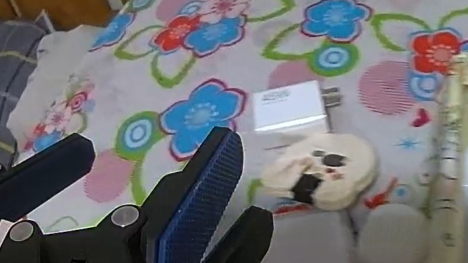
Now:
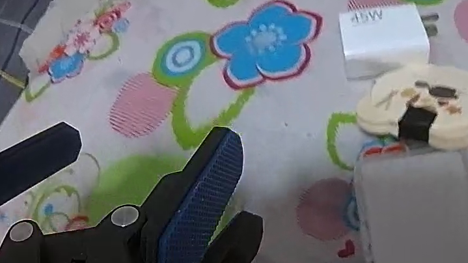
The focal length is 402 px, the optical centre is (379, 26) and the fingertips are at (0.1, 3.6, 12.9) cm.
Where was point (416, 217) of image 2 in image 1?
out of view
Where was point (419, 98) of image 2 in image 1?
[312, 167]
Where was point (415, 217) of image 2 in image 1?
out of view
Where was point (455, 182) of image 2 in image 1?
[335, 236]
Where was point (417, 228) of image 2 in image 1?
out of view
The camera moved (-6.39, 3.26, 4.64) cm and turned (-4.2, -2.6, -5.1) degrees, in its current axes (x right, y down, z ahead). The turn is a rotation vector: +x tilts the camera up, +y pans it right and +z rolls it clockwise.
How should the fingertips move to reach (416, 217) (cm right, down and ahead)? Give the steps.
Same point in image 1: out of view, so can't triangulate
Depth by eye ~ 16.6 cm
Right of the camera ~ 1.7 cm
Down from the camera ~ 8.6 cm
Offset = (right, down, depth) - fingertips = (1.7, 8.6, 16.6) - (0.1, 3.6, 12.9) = (1.6, 5.0, 3.7) cm
Would closing now pinch that exact spot? no
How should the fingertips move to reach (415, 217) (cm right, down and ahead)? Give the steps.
Same point in image 1: out of view, so can't triangulate
Depth by eye ~ 16.6 cm
Right of the camera ~ 1.6 cm
Down from the camera ~ 8.6 cm
Offset = (right, down, depth) - fingertips = (1.6, 8.6, 16.6) - (0.1, 3.6, 12.9) = (1.5, 5.0, 3.7) cm
Would closing now pinch that exact spot? no
